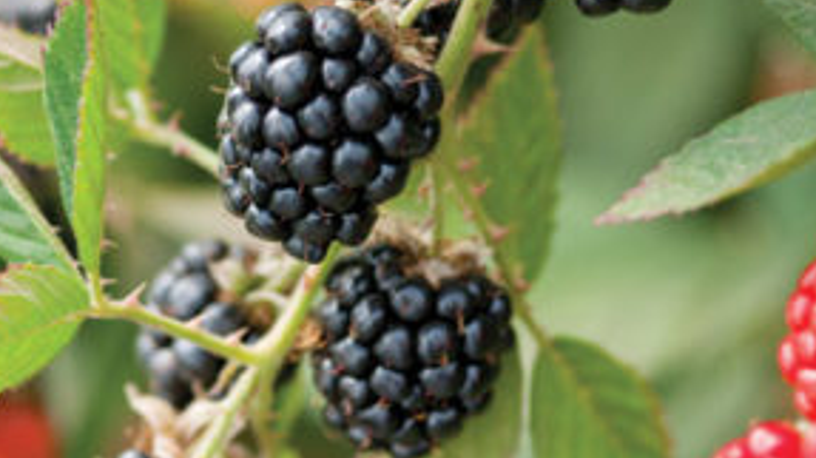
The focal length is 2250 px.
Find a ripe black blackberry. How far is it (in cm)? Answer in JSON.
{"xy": [319, 129], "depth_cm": 22.5}
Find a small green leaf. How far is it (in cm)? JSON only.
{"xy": [78, 118], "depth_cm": 23.3}
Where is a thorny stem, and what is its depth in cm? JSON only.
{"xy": [260, 368], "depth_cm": 25.3}
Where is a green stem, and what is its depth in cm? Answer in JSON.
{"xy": [473, 12], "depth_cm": 23.4}
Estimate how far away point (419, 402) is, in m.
0.250
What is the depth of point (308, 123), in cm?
22.5
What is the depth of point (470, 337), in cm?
24.9
